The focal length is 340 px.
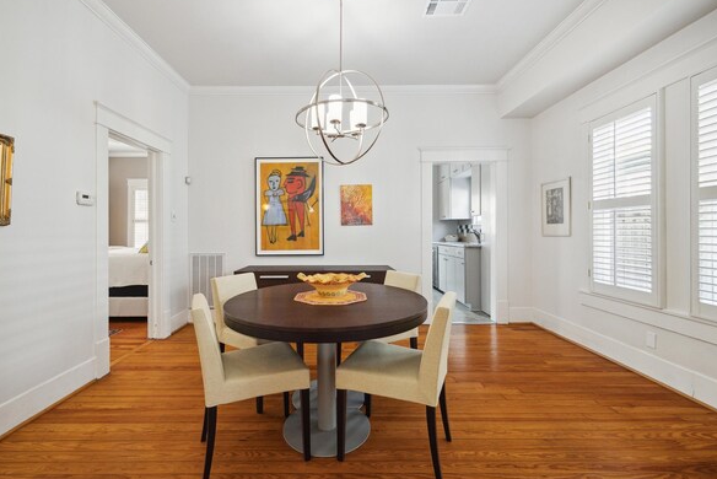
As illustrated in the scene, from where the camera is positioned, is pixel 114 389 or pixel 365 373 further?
pixel 114 389

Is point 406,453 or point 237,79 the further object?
point 237,79

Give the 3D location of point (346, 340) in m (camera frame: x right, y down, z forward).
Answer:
(-0.05, 0.44, 1.46)

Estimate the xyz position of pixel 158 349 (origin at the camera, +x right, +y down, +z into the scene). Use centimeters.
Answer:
(-202, 111, 331)

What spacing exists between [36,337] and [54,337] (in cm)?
15

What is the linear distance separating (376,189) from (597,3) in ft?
8.47

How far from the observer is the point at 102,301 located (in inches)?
105

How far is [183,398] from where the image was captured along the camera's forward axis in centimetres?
235

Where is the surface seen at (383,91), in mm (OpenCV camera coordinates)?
(309, -1865, 4284)

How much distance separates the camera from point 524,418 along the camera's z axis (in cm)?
215

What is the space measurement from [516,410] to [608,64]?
293cm

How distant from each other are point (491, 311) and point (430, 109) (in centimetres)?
274

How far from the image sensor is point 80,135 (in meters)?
2.46

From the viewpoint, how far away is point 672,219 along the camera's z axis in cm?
258

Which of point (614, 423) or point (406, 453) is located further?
point (614, 423)

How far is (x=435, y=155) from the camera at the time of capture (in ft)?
14.1

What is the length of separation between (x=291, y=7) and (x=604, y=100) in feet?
9.55

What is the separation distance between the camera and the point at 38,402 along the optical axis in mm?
2086

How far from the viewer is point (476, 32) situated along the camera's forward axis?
314cm

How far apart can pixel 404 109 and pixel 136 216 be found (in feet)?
19.5

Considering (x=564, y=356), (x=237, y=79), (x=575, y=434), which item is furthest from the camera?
(x=237, y=79)

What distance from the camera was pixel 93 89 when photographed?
8.52ft

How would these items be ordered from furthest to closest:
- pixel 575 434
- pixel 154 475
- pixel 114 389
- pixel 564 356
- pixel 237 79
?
1. pixel 237 79
2. pixel 564 356
3. pixel 114 389
4. pixel 575 434
5. pixel 154 475
